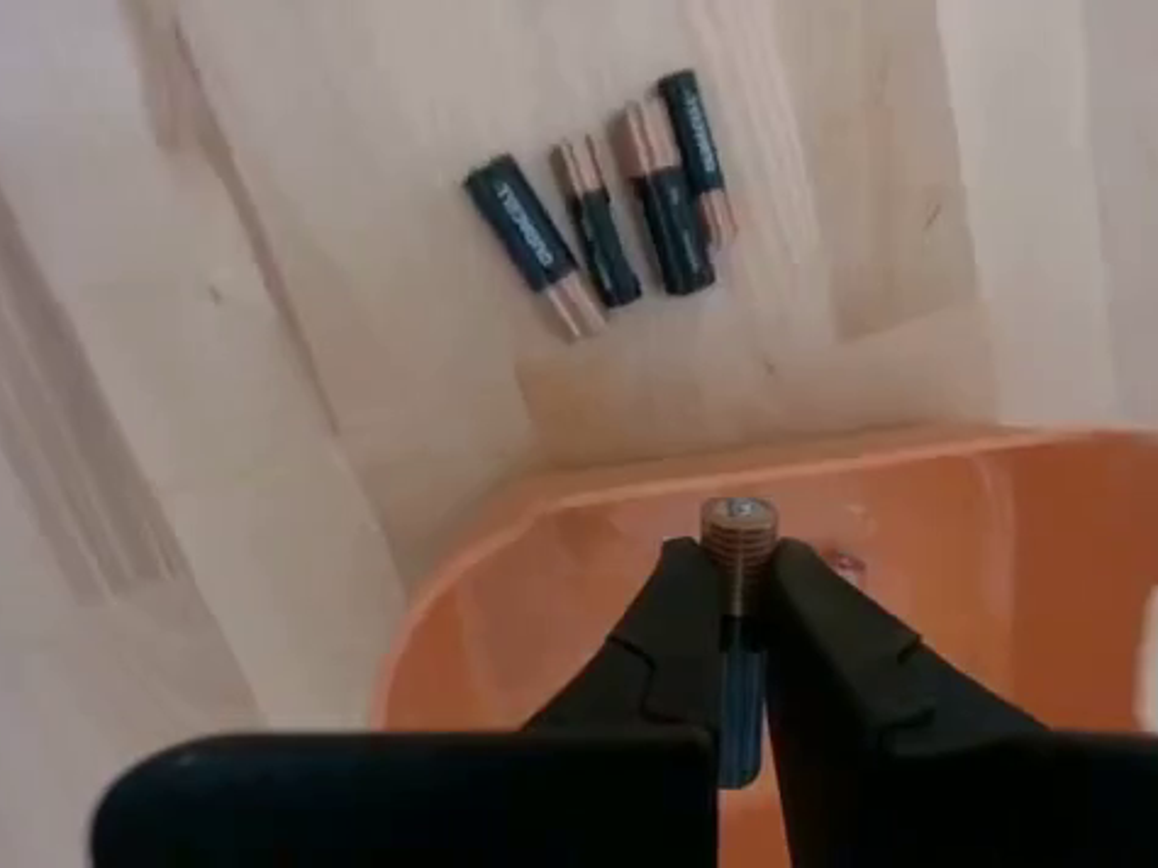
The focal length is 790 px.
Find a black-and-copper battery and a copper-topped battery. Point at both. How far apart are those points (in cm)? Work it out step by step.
Black-and-copper battery: pixel (498, 186), depth ≈ 19.2 cm
Copper-topped battery: pixel (649, 152), depth ≈ 20.2 cm
Gap in the image plane ≈ 3.9 cm
Depth gap = 20.2 - 19.2 = 1.0 cm
Distance = √(gap in the image plane² + depth gap²) = √(3.9² + 1.0²) = 4.0 cm
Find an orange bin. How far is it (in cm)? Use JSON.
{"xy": [1017, 530], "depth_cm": 25.9}
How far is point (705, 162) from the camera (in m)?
0.21
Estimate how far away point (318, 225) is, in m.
0.19
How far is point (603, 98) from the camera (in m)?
0.20
